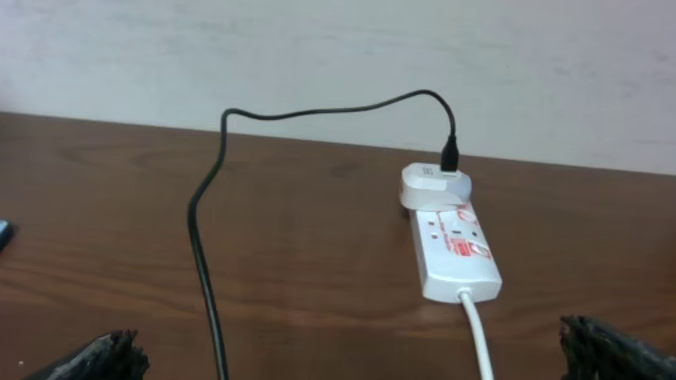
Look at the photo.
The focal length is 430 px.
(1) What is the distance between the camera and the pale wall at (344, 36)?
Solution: Roughly 551 millimeters
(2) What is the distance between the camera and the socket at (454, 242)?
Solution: Roughly 380 millimeters
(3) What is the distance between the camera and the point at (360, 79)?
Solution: Roughly 576 millimeters
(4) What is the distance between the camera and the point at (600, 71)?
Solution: Roughly 571 millimeters
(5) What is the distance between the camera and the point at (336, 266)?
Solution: Roughly 380 millimeters
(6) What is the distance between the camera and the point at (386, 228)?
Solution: Roughly 437 millimeters
